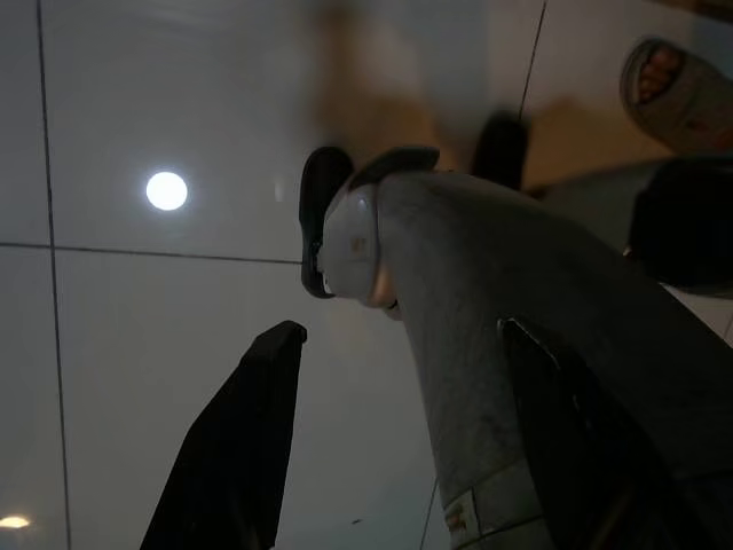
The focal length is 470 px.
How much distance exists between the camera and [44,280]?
1.759ft

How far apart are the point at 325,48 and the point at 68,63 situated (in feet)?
0.90

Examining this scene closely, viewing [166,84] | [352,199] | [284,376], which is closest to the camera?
[284,376]

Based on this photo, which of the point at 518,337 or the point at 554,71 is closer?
the point at 518,337

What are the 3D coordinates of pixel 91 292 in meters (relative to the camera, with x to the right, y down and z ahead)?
(-0.337, 0.025, 0.556)

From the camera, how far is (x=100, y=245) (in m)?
0.55

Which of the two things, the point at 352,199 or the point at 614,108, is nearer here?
the point at 352,199

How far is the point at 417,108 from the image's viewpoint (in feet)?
1.91

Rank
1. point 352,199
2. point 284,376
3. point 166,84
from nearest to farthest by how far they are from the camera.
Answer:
point 284,376
point 352,199
point 166,84

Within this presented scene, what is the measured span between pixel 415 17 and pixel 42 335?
1.913 ft

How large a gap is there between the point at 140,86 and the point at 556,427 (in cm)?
56.5

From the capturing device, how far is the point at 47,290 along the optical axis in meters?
0.54

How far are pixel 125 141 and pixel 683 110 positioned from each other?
72.4 centimetres

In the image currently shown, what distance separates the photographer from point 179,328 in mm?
584

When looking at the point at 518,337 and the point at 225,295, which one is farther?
the point at 225,295

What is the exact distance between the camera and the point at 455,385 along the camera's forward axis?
0.13m

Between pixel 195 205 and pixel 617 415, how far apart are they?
55.7cm

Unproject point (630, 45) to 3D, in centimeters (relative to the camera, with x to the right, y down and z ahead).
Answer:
(34.3, -30.2, 61.9)

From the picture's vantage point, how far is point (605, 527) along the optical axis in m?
0.07

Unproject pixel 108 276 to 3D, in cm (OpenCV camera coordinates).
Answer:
(-31.7, 0.6, 55.7)

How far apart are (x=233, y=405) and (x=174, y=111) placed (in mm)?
533

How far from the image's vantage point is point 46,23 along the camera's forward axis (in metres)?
0.47

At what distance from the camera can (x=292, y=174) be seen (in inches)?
22.83
